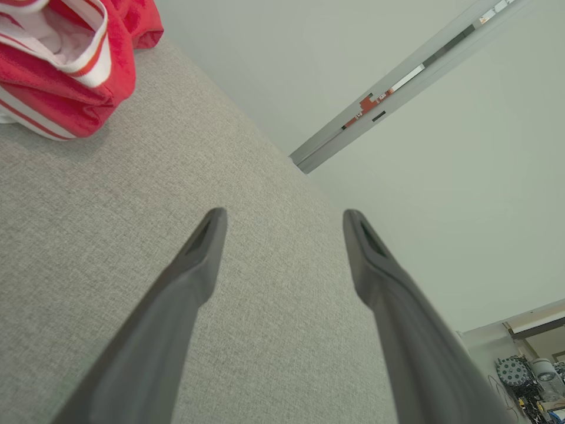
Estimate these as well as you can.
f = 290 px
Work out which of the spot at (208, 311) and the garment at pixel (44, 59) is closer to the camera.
the garment at pixel (44, 59)

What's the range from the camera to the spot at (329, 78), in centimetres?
65.0cm

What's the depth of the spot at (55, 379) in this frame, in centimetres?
12.8cm

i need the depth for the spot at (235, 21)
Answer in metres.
0.600m

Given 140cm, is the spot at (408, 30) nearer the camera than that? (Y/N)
Y

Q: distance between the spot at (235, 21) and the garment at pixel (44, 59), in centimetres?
57.8cm

